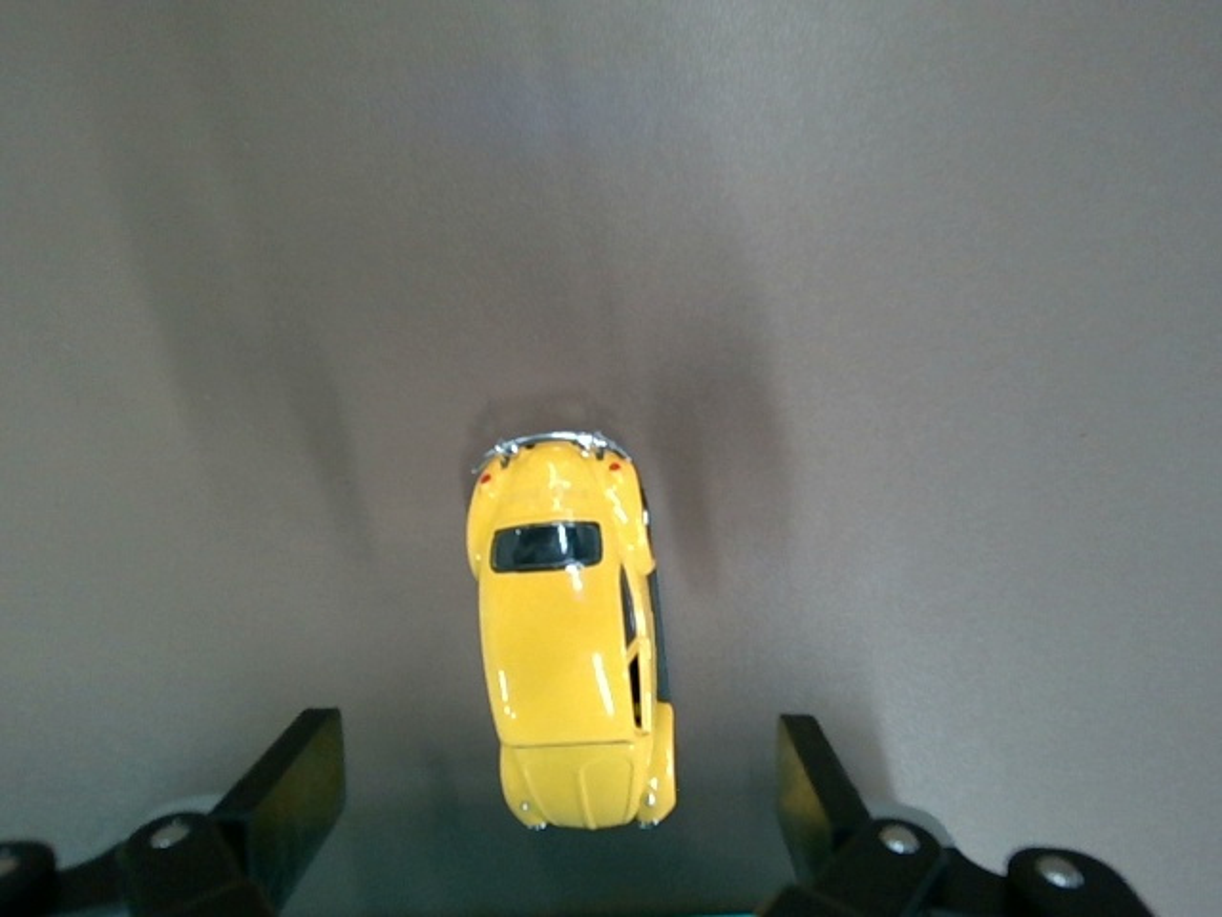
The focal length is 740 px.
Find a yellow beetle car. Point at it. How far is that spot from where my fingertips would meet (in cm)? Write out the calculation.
Where the fingertips would meet: pixel (567, 730), depth ≈ 16.4 cm
Yellow beetle car: pixel (558, 520), depth ≈ 16.0 cm
Forward = object depth - fingertip depth = 16.0 - 16.4 = -0.4 cm
Right of the fingertips ≈ -0.2 cm
Down from the fingertips ≈ -4.7 cm
Straight-line distance = sqrt(forward^2 + right^2 + down^2) = sqrt((-0.4)^2 + (-0.2)^2 + (-4.7)^2) = 4.7 cm
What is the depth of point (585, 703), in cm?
16.1
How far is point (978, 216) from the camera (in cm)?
17.7
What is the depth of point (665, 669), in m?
0.205
